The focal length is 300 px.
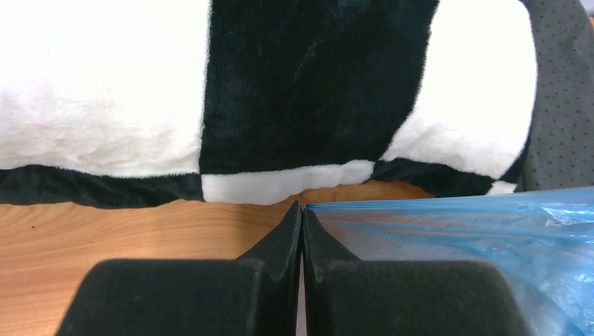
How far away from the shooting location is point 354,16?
184 mm

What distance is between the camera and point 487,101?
0.248 meters

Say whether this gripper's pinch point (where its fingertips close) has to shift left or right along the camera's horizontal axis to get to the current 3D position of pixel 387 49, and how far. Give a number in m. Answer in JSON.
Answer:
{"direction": "right", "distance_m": 0.057}

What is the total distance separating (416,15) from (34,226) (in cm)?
36.2

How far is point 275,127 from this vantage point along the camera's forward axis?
0.654 ft

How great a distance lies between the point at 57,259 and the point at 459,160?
1.243ft

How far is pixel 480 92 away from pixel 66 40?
276 millimetres

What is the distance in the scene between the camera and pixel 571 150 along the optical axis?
458 millimetres

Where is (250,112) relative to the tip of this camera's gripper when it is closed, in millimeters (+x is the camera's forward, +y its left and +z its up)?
(37, 31, 55)

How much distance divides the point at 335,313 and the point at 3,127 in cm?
20.7

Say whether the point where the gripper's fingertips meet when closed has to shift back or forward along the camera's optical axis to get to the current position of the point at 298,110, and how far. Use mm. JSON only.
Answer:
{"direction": "forward", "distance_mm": 48}

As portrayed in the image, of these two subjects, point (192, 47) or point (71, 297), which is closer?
point (192, 47)

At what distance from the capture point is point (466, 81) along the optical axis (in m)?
0.234

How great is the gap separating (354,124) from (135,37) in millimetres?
143

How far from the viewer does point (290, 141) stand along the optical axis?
21.2cm

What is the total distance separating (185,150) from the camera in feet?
0.640

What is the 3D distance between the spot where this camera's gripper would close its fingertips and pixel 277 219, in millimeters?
195

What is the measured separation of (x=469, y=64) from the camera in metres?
0.230

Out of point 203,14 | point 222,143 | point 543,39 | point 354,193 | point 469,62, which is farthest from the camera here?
point 543,39

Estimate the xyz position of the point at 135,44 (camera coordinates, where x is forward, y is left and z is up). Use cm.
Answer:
(15.3, 8.5, 6.5)

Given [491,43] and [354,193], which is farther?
[354,193]

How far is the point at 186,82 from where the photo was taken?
167mm

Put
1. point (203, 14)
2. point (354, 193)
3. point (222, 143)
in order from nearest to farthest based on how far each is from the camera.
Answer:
point (203, 14), point (222, 143), point (354, 193)

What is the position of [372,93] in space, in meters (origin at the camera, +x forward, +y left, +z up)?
(0.208, -0.048, 0.053)

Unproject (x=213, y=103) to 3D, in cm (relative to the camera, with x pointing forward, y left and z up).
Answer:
(17.6, 5.2, 4.0)

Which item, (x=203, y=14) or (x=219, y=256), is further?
(x=219, y=256)

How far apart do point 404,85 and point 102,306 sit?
21.9 cm
